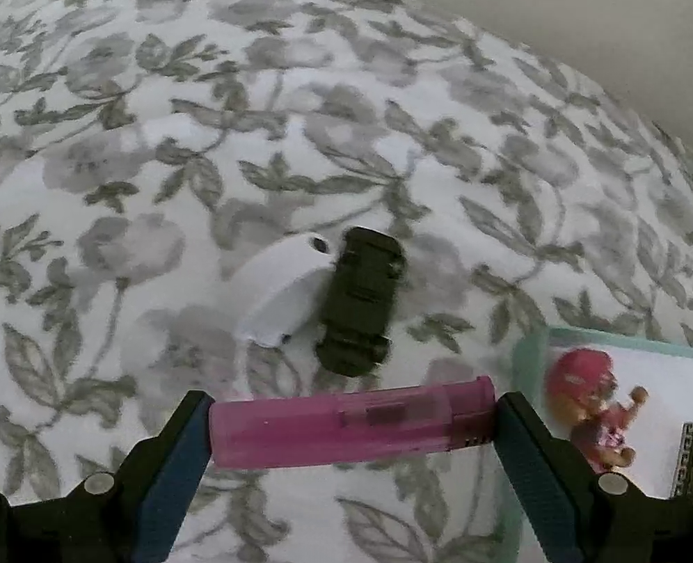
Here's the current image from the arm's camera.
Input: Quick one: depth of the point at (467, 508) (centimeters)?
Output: 19.9 cm.
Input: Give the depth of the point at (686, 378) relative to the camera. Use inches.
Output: 9.6 in.
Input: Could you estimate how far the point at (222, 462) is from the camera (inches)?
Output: 4.1 in.
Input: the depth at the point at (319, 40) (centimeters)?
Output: 30.5 cm.
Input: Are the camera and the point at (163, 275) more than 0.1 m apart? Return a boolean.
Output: True
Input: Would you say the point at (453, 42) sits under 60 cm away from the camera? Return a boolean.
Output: True
